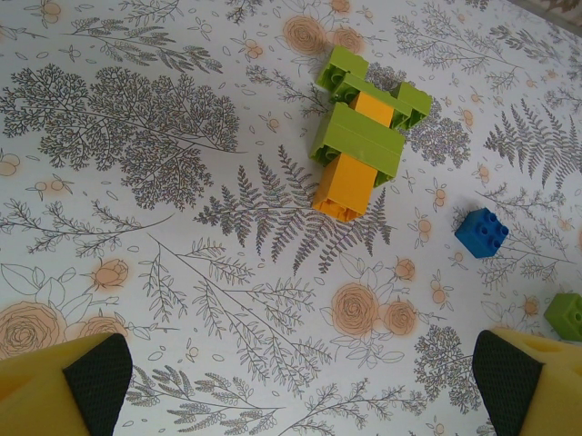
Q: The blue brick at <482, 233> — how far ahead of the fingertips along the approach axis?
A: ~0.200 m
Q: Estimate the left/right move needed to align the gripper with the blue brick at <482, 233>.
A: 0.161 m to the right
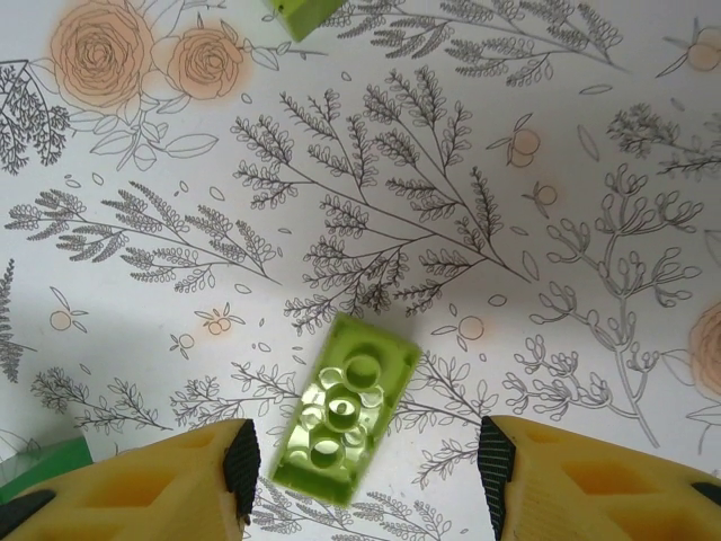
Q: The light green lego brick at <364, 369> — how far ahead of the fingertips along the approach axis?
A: ~0.049 m
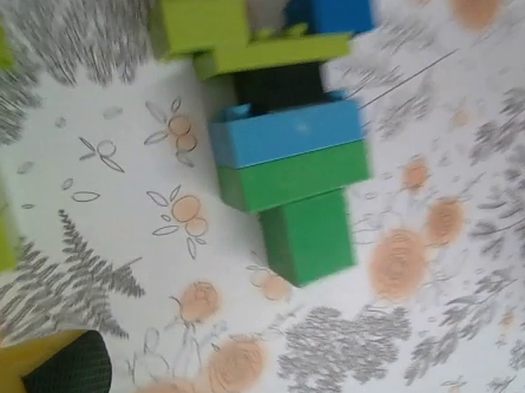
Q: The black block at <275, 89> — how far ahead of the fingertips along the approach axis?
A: ~0.122 m
